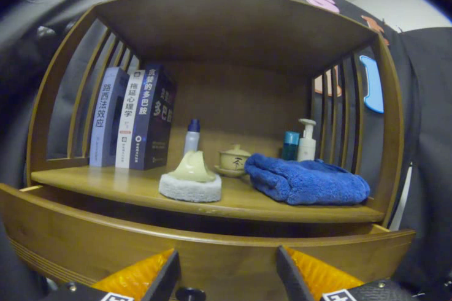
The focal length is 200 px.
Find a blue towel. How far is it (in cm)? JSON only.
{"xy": [310, 182], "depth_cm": 24.0}
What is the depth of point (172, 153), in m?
0.539
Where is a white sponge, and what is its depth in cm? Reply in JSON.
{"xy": [182, 190], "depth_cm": 21.3}
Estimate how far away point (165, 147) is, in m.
0.507
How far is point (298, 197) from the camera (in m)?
0.240
